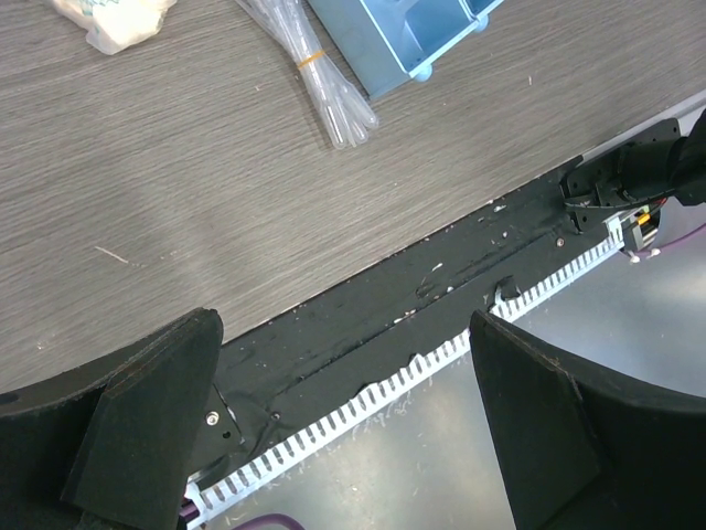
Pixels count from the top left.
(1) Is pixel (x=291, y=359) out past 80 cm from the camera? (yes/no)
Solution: no
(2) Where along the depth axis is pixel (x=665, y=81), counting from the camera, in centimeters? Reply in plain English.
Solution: 52.6 cm from the camera.
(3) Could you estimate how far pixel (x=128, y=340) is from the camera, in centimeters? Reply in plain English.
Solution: Depth: 32.4 cm.
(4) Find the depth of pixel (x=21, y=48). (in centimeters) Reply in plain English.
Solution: The depth is 28.3 cm.
